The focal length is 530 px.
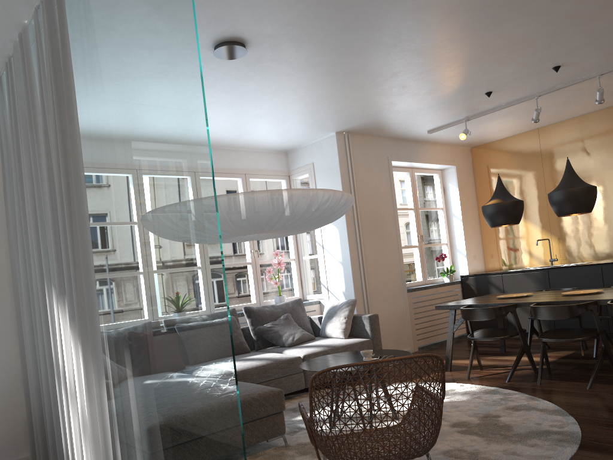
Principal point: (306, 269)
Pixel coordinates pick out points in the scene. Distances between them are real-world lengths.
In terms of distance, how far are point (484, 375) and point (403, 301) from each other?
1.90 metres

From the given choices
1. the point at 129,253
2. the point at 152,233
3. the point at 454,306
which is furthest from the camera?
the point at 454,306

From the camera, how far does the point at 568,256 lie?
711 cm

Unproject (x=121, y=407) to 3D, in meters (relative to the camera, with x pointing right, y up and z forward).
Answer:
(-0.93, -0.70, 2.68)

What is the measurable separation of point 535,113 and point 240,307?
3955mm

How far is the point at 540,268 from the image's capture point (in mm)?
6696

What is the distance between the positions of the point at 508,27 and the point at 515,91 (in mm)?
1710

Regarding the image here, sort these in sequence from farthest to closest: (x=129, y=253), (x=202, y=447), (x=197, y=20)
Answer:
(x=197, y=20), (x=129, y=253), (x=202, y=447)

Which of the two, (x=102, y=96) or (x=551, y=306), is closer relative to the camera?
(x=102, y=96)

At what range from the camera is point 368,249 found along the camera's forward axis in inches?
254

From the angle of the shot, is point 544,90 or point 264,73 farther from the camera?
point 544,90

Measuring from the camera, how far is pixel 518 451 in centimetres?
300

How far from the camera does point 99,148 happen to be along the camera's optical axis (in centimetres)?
262

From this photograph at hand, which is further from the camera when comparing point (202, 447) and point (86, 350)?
point (86, 350)

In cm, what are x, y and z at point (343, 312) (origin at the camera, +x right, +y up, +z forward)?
(40, -46, 568)

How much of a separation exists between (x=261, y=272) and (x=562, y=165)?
1912 inches

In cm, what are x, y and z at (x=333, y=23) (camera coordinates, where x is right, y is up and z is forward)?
(18, 164, 353)

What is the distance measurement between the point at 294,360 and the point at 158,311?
2749mm

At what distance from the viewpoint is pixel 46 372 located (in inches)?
130

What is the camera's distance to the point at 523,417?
3.60 meters

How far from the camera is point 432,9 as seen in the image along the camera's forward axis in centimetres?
350

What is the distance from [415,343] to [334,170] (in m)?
2.46

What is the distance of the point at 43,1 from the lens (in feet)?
8.98
